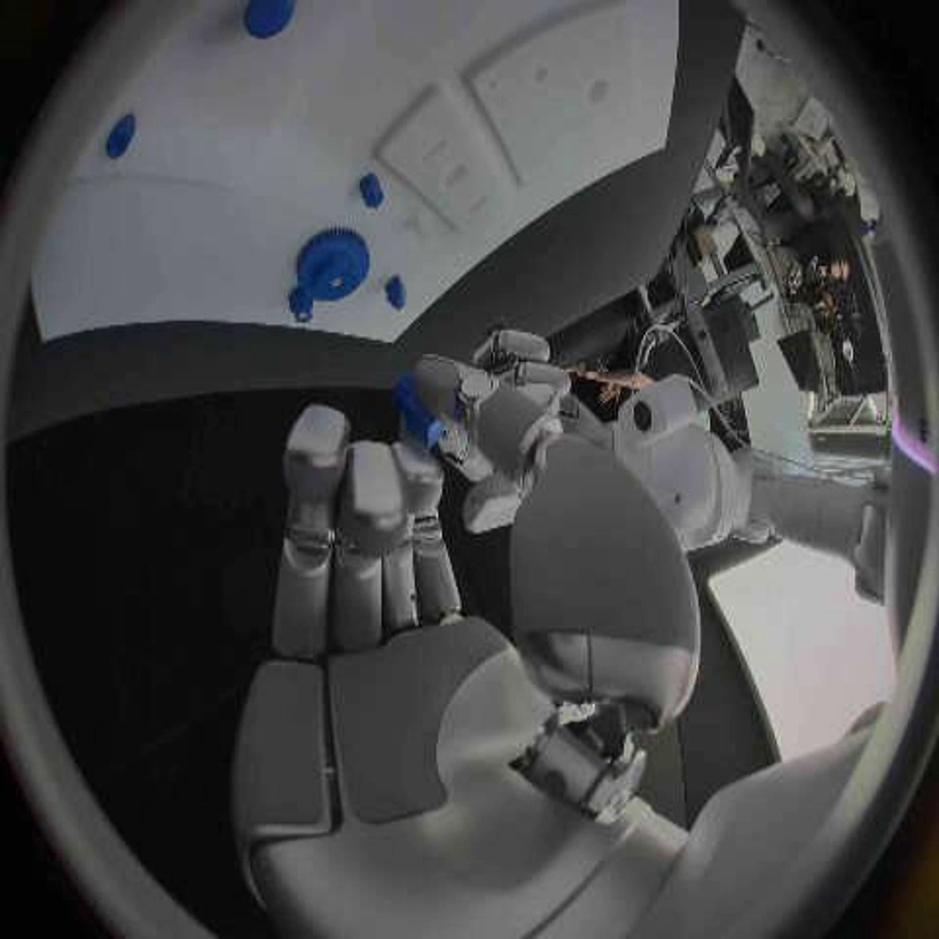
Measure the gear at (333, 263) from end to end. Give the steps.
Physical span ≈ 4.6 cm
Opposite edges: (333, 229), (333, 298)
Span in the image = 298 - 229 = 69 px
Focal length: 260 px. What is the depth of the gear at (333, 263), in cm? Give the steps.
Distance = focal length · physical span / span in the image = 260 · 4.6 / 69 = 17.3 cm
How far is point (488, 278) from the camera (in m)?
0.31
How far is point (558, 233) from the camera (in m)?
0.26
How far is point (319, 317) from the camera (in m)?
0.23
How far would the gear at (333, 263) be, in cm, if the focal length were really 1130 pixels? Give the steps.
Distance = focal length · physical span / span in the image = 1130 · 4.6 / 69 = 75.3 cm
